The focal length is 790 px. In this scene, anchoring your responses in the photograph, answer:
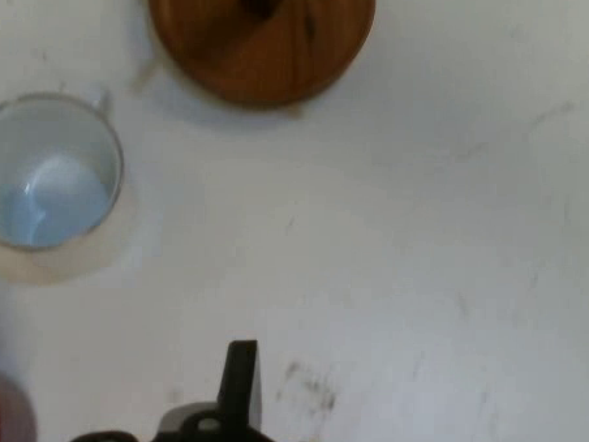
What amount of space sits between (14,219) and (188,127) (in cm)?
12.2

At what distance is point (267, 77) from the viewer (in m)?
0.519

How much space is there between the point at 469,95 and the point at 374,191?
93mm

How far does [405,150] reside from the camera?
512 millimetres

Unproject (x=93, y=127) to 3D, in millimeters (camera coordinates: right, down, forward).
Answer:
(-117, -55, 460)

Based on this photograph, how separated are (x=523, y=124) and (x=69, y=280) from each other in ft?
1.003

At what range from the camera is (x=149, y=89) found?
1.701ft

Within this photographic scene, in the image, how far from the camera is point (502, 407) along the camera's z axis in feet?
1.530

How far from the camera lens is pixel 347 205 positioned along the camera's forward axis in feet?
1.638

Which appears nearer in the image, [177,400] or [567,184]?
[177,400]

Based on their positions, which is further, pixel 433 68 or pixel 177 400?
pixel 433 68

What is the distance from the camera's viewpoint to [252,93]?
1.685 ft

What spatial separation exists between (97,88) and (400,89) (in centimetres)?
20.0

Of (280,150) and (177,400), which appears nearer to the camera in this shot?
(177,400)

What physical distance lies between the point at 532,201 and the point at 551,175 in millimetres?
23

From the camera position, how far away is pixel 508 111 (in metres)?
0.521

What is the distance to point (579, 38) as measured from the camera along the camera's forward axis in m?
0.537

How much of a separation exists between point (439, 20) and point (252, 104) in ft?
0.467

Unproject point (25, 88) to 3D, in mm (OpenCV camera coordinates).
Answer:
(-175, -87, 517)

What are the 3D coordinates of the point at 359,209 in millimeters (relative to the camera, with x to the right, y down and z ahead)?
(41, -7, 499)

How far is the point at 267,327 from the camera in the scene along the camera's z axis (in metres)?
0.475
